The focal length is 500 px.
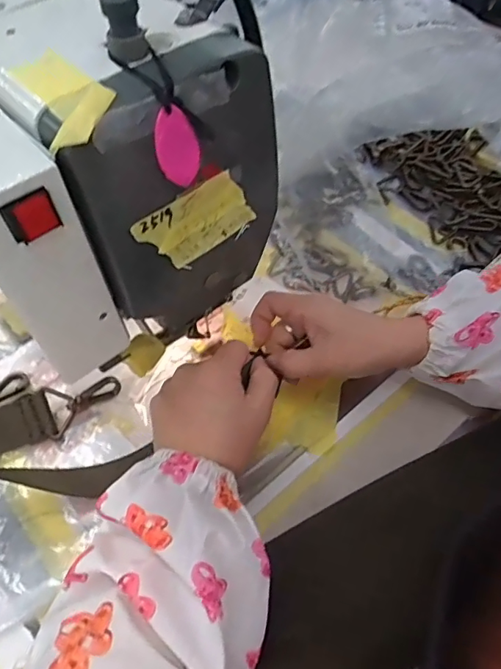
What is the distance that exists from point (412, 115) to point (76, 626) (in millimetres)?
529

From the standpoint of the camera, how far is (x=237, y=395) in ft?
1.080

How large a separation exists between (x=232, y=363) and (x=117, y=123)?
17.4 centimetres

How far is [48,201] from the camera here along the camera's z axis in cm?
20.5

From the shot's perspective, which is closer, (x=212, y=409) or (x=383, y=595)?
(x=383, y=595)

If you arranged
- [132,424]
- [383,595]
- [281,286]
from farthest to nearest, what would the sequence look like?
1. [281,286]
2. [132,424]
3. [383,595]

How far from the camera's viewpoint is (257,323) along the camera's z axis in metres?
0.388

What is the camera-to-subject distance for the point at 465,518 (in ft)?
0.995

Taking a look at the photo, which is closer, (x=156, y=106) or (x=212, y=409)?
(x=156, y=106)

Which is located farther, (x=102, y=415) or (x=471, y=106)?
(x=471, y=106)

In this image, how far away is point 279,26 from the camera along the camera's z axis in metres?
0.519

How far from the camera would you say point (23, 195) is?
19.8 cm

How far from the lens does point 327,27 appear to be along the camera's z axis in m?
0.547

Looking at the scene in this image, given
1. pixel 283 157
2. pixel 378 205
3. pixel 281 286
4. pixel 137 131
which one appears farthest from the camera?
pixel 283 157

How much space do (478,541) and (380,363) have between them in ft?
0.426

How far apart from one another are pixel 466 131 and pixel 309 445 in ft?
1.372

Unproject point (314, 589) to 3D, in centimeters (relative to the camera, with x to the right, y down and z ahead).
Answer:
(3.6, 14.4, 28.6)

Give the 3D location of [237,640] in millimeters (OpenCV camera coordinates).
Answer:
(-6, 154, 254)

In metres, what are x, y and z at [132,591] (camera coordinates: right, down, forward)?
(-0.057, 0.124, 0.243)

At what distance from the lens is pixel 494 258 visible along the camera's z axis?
0.475 m

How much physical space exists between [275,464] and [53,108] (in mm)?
274

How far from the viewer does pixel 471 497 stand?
31.7 cm

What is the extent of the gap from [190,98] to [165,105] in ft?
0.043
